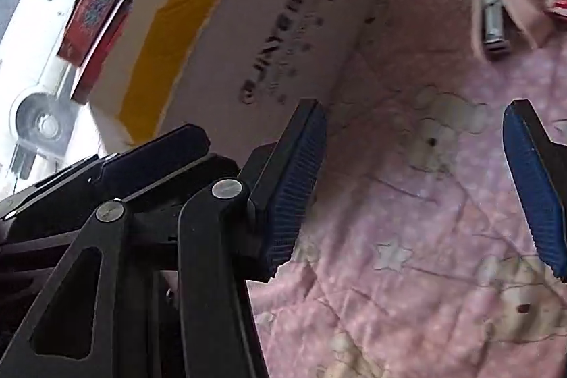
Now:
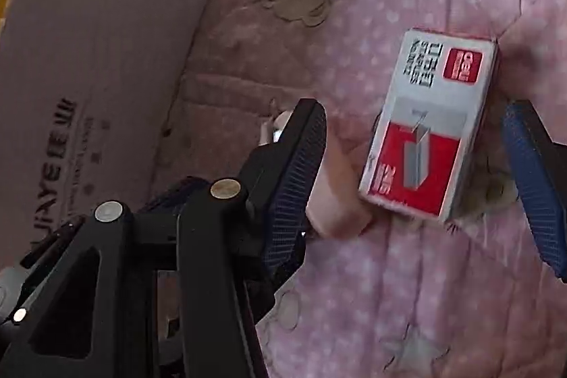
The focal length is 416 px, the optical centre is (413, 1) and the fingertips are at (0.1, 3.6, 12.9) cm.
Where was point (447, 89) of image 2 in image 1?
out of view
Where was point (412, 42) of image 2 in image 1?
out of view
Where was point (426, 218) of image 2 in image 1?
out of view
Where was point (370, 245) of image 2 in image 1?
[549, 51]
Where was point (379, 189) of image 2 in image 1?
[559, 2]
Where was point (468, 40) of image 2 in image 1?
out of view
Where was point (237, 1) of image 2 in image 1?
out of view
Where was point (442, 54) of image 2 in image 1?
out of view
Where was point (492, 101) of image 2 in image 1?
out of view
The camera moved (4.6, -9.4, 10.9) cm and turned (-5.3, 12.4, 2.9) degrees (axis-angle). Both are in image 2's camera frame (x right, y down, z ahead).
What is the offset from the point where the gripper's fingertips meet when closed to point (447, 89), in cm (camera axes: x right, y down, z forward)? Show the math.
In image 1: out of view, so can't triangulate
Depth ≈ 14.8 cm
Right of the camera = (x − centre x) × depth ÷ focal length = (447 − 413) × 14.8 ÷ 416 = 1.2 cm
Down from the camera = (y − centre y) × depth ÷ focal length = (89 − 1) × 14.8 ÷ 416 = 3.1 cm
Offset = (right, down, depth) − fingertips = (1.2, 3.1, 14.8) − (0.1, 3.6, 12.9) = (1.1, -0.5, 1.9) cm
Between the fingers? no
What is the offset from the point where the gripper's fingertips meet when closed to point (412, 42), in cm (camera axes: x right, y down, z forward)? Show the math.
In image 1: out of view, so can't triangulate
Depth ≈ 16.2 cm
Right of the camera = (x − centre x) × depth ÷ focal length = (412 − 413) × 16.2 ÷ 416 = 0.0 cm
Down from the camera = (y − centre y) × depth ÷ focal length = (42 − 1) × 16.2 ÷ 416 = 1.6 cm
Offset = (right, down, depth) − fingertips = (0.0, 1.6, 16.2) − (0.1, 3.6, 12.9) = (-0.1, -2.0, 3.3) cm
Between the fingers? no
